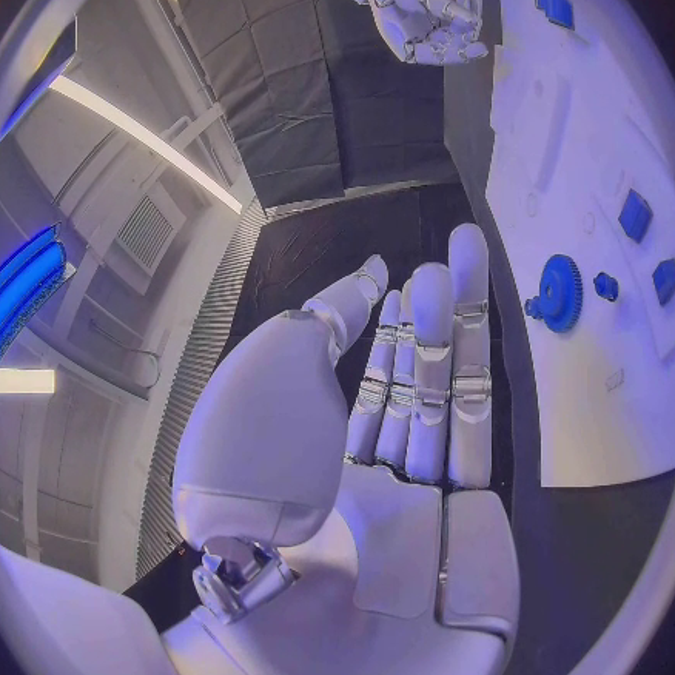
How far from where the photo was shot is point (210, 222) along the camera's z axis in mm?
1928

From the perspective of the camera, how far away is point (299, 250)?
124.5cm

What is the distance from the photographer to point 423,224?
3.314 ft

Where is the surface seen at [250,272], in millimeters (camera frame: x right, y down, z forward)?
(-595, -363, 1340)

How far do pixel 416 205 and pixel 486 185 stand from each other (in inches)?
35.64

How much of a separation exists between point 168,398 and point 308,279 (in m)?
1.242

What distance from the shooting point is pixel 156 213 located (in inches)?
55.68

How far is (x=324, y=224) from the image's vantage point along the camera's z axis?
4.171 ft

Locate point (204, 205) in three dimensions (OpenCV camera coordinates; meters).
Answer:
(-1.680, -1.352, 2.148)

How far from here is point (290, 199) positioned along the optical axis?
1.411 metres

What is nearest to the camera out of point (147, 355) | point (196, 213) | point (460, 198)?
point (460, 198)

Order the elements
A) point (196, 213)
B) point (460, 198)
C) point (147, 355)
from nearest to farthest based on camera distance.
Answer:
point (460, 198) < point (147, 355) < point (196, 213)

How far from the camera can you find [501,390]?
0.518m

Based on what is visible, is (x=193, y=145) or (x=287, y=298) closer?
(x=287, y=298)

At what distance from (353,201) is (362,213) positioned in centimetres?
15.0

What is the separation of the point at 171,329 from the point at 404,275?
1.804 meters

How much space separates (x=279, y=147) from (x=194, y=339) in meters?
1.205

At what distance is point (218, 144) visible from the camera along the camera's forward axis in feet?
6.762

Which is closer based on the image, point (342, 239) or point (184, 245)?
point (342, 239)

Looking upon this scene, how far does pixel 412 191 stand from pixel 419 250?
0.436 meters

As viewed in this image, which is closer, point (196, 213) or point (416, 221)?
point (416, 221)

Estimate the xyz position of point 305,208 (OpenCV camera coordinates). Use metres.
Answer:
(-0.228, -0.759, 1.426)

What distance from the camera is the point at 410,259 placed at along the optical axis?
3.101ft
